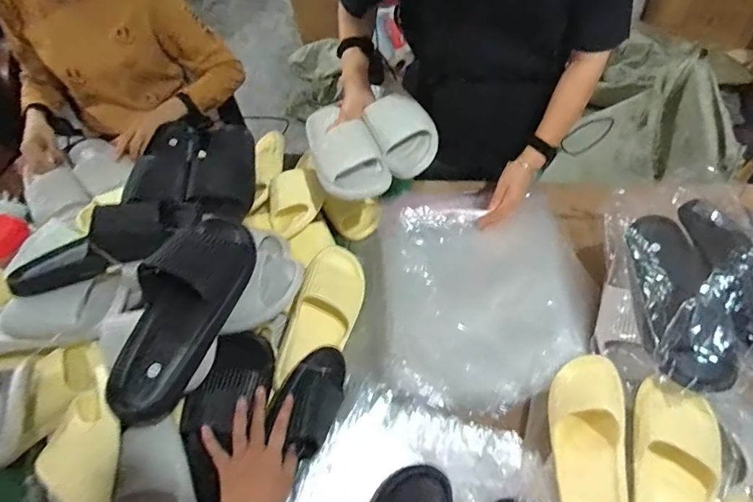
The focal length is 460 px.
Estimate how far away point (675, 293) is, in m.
0.621
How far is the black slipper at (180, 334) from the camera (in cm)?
56.3
